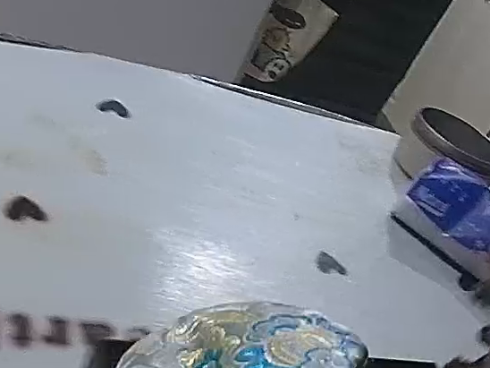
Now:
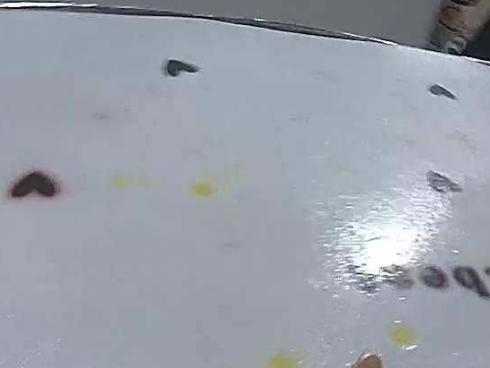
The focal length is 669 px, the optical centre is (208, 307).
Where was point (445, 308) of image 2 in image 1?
out of view
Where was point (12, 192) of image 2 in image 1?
out of view
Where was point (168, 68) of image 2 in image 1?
out of view
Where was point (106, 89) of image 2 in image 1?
out of view
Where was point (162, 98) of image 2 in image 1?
out of view
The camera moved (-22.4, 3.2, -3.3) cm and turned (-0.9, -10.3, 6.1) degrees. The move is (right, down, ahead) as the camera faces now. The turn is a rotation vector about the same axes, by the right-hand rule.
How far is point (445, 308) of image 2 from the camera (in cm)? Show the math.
Same point in image 1: out of view, so can't triangulate
Depth ≈ 37.6 cm
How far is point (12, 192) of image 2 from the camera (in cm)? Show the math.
Same point in image 1: out of view, so can't triangulate
Depth ≈ 37.7 cm
